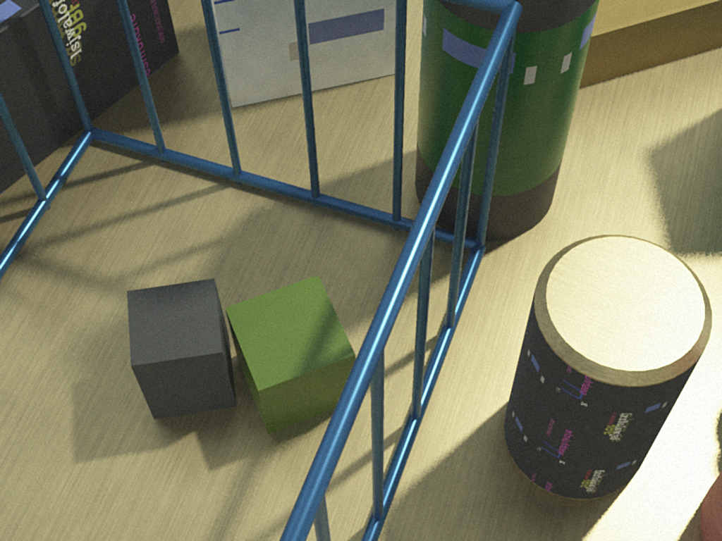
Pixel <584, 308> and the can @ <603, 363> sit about 23 mm from each other.
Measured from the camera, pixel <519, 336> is 518 mm away.
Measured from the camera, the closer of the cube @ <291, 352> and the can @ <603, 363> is the can.
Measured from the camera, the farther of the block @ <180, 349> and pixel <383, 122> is pixel <383, 122>.
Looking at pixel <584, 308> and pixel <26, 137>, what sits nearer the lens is pixel <584, 308>.
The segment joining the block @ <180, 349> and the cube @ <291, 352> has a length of 49 mm.
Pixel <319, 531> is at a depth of 327 mm.
